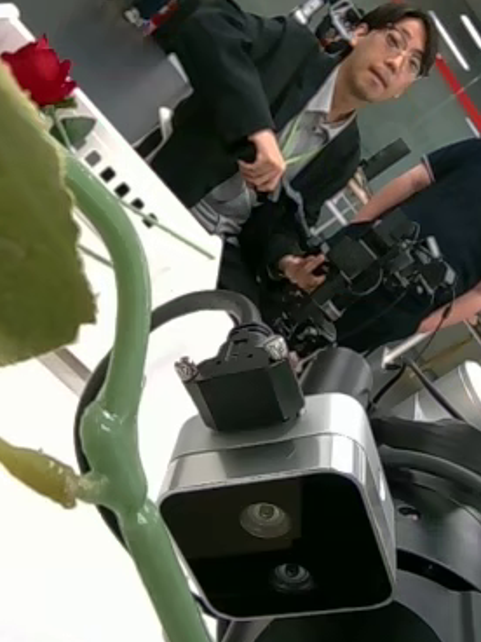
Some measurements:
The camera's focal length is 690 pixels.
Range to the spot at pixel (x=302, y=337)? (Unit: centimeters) 124.0 cm
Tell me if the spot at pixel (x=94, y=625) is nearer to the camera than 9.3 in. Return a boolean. false
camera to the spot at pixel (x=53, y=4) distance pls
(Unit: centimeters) 388.0 cm
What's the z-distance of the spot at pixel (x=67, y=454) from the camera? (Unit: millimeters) 593 mm
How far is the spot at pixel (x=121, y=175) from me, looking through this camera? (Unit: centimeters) 83.1 cm
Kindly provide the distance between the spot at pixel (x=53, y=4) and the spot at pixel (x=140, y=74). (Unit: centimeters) 81.0 cm
